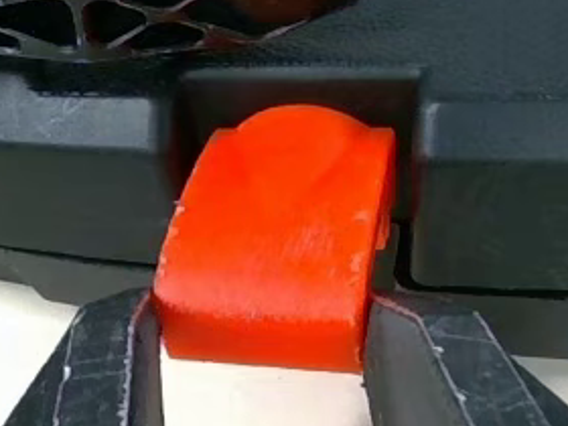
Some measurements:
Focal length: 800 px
Q: how about the surface at (311, 364), is it farther than 200mm from the camera
A: no
Q: What's the depth to the surface at (427, 364)?
A: about 85mm
Q: The surface at (106, 362) further away than the surface at (153, 106)?
A: no
Q: how about the surface at (400, 278), is it farther than 250mm from the camera
A: no
Q: Give me the depth of the surface at (420, 396).
A: about 86mm
Q: Depth to the surface at (380, 224), please.
A: about 111mm
